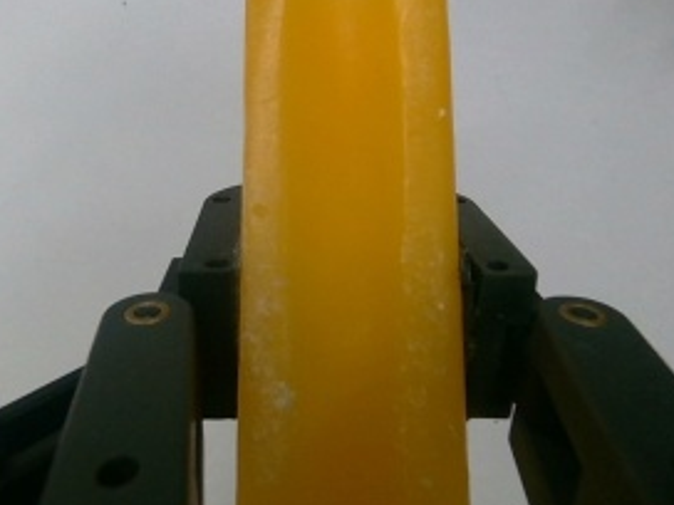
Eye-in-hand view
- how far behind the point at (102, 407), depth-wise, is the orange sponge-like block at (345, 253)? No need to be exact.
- approximately 0.02 meters
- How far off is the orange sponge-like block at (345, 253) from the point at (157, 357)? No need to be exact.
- approximately 0.03 meters
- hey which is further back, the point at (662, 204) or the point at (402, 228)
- the point at (662, 204)
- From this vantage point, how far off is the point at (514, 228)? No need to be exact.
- approximately 0.23 meters
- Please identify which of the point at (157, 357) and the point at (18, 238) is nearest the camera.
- the point at (157, 357)
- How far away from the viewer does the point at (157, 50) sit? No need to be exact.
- approximately 0.24 meters
